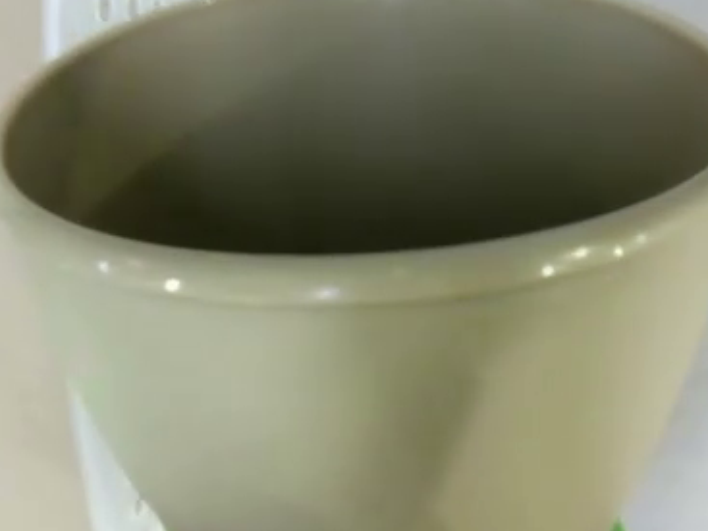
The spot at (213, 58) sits 103 millimetres from the camera.
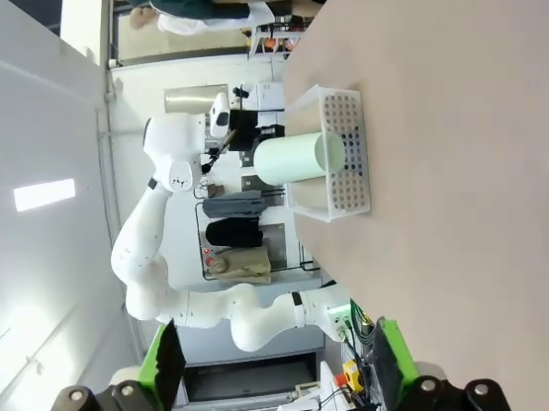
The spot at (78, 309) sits 2852 millimetres from the camera.
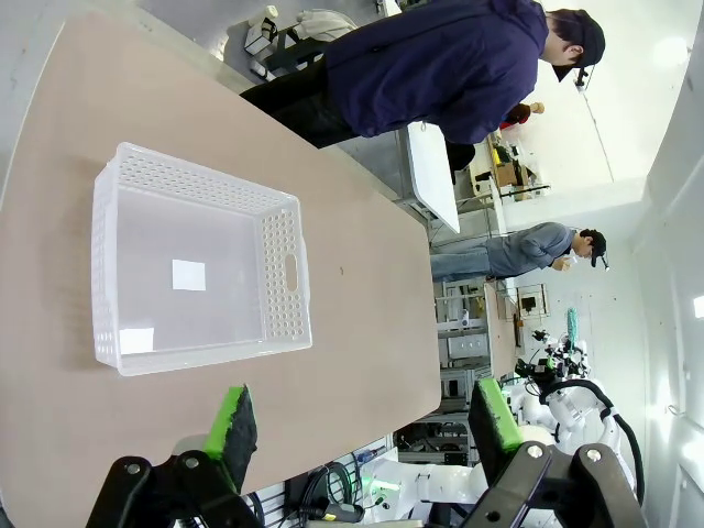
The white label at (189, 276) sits 457 millimetres from the camera.
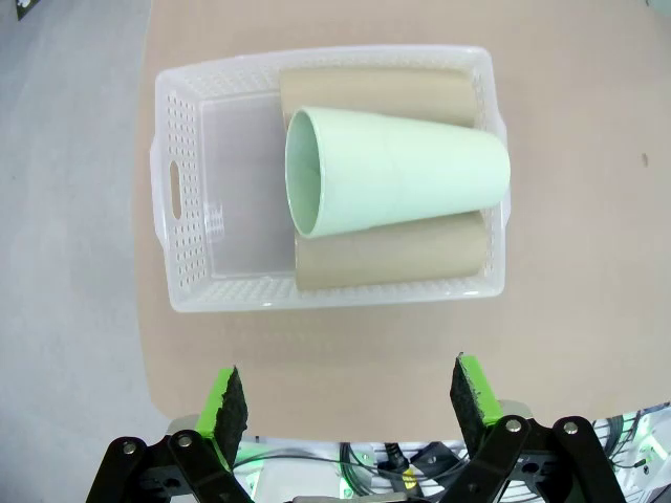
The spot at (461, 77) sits 287 millimetres from the camera.
